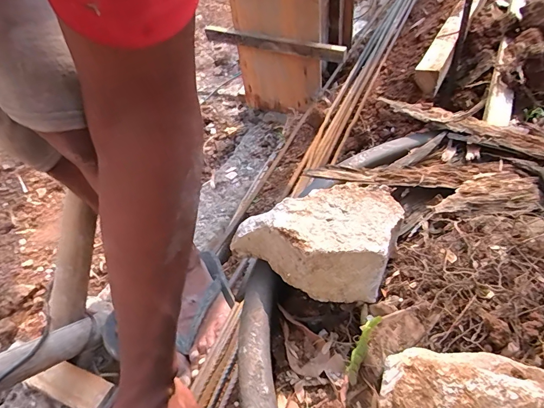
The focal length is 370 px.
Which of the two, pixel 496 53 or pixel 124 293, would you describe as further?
pixel 496 53

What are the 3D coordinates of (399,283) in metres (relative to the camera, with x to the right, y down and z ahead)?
(0.111, 0.069, 0.311)

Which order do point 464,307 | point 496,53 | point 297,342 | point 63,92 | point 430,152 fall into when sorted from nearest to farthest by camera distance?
point 464,307 → point 63,92 → point 297,342 → point 430,152 → point 496,53

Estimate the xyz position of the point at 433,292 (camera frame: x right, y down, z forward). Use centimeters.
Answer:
(12.4, 6.7, 27.0)

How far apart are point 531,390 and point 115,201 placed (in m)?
0.29

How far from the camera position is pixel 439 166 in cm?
41.2

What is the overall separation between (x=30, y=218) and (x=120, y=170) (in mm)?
1020

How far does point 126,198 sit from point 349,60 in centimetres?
117.1

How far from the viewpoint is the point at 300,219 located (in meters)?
0.31

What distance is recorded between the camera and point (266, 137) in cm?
123.2

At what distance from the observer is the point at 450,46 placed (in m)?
0.65

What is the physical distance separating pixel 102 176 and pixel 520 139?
0.46 meters

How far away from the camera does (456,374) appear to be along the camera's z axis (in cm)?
15.4

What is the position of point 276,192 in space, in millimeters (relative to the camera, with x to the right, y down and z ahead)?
(14, -26, 872)

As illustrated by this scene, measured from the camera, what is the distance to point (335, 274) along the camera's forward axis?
11.37 inches

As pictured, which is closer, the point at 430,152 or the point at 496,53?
the point at 430,152

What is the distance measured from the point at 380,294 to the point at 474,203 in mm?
157

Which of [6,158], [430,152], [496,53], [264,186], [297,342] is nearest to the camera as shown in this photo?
[297,342]

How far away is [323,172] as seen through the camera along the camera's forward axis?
0.38 metres

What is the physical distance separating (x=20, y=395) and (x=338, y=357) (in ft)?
2.40

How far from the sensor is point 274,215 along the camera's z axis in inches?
12.64

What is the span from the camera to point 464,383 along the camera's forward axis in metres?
0.15
